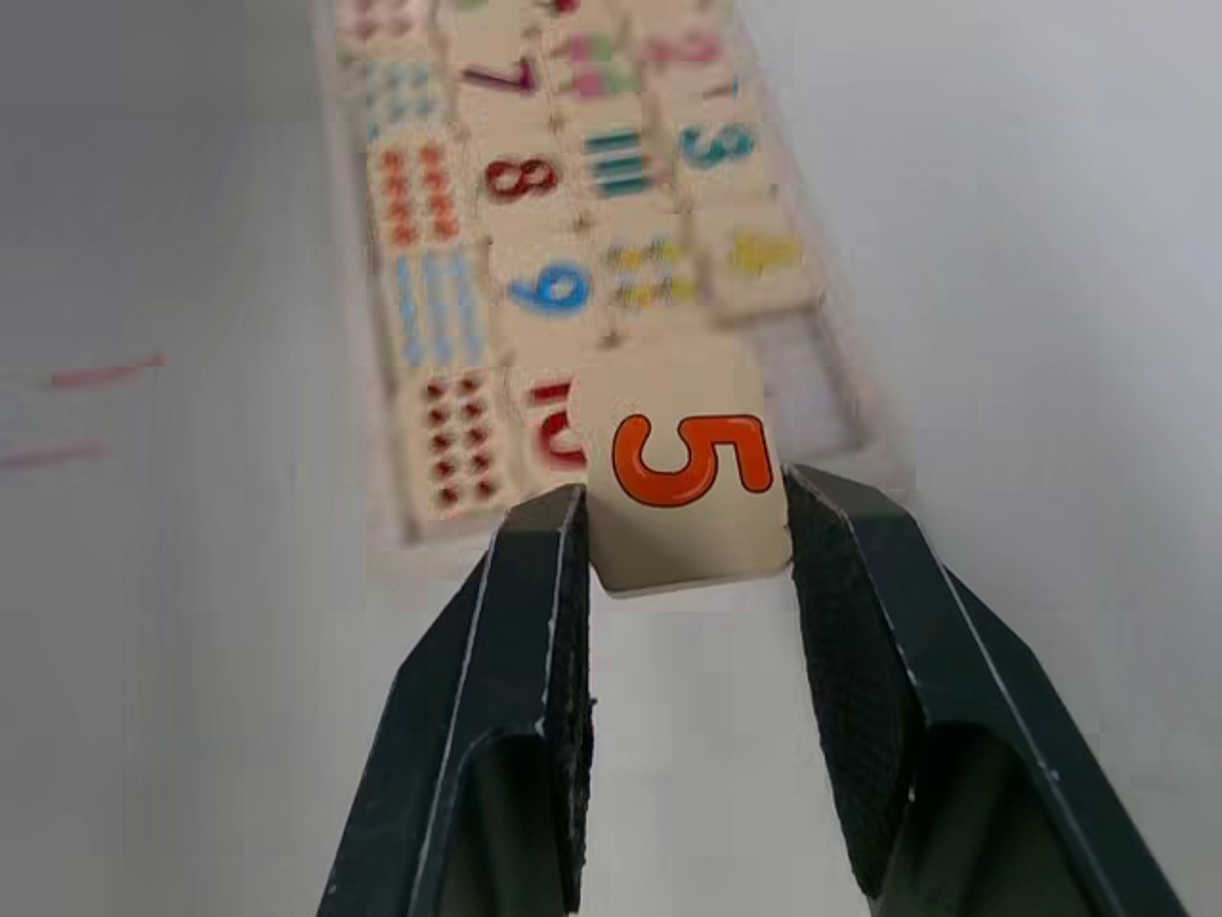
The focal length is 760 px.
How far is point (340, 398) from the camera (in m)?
0.185
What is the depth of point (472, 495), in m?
0.177
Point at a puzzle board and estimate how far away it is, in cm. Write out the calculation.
Location: (566, 172)
Edge pixels: (350, 274), (817, 222)
Span in the image = √((817 − 350)² + (274 − 222)²) = 470 px
Physical span ≈ 12.7 cm
Distance from the camera = focal length × physical span / span in the image = 760 × 12.7 / 470 = 20.5 cm
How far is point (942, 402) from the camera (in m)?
0.193
